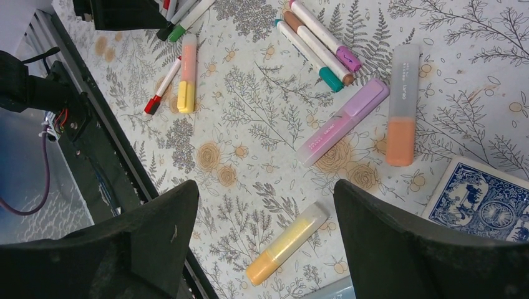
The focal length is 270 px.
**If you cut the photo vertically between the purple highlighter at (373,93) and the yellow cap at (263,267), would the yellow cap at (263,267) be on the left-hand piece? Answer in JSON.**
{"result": "yes"}

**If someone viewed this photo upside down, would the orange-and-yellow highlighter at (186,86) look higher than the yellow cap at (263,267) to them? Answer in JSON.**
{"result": "no"}

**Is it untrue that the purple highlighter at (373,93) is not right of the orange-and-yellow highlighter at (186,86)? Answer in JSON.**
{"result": "yes"}

